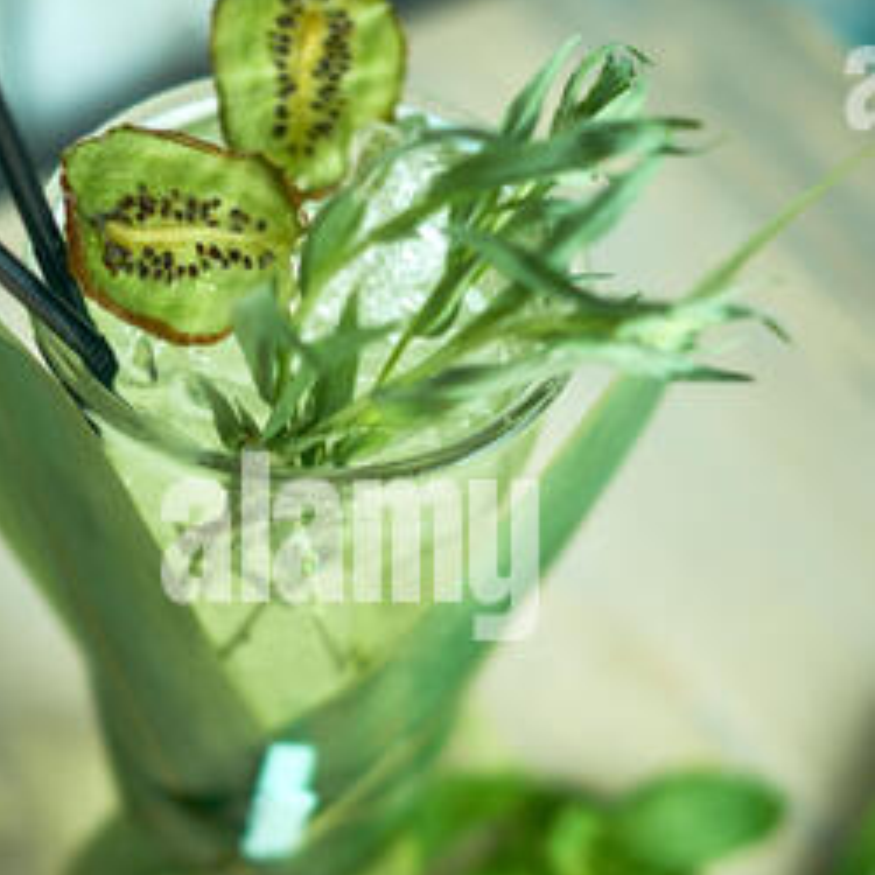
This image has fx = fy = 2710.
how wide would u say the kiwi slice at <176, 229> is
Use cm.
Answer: ~3.5 centimeters
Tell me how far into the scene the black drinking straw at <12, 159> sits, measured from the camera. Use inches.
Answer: ~16.4 inches
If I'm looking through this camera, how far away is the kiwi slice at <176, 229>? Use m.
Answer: ~0.397 meters
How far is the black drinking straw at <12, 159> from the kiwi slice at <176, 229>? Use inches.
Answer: ~1.4 inches
